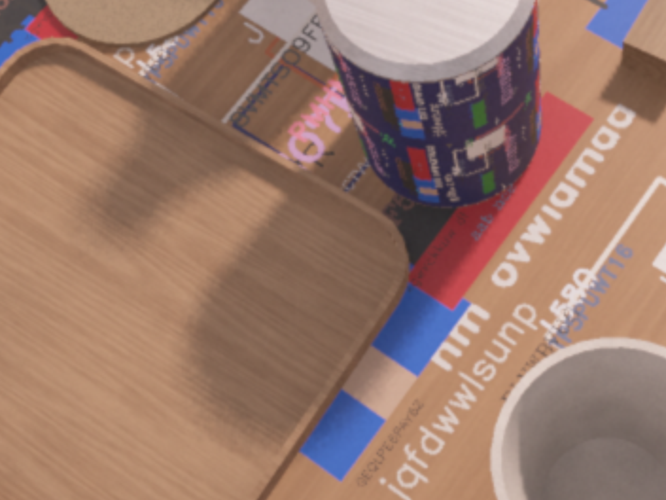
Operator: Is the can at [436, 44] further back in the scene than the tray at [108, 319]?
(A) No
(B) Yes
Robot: A
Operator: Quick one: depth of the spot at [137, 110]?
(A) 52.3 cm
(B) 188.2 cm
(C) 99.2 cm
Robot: A
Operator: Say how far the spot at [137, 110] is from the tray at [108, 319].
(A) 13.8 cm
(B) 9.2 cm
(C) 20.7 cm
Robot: B
